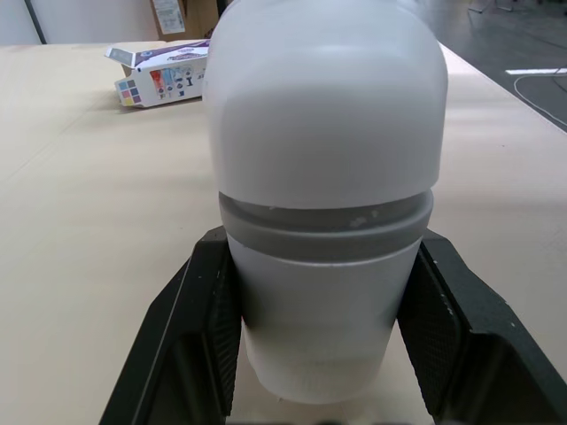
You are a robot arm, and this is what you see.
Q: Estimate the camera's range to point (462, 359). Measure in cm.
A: The depth is 5.9 cm.
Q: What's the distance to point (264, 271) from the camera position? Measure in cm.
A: About 6.6 cm.
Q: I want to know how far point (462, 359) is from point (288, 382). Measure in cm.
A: 4.4 cm
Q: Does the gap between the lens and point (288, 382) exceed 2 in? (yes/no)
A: Yes
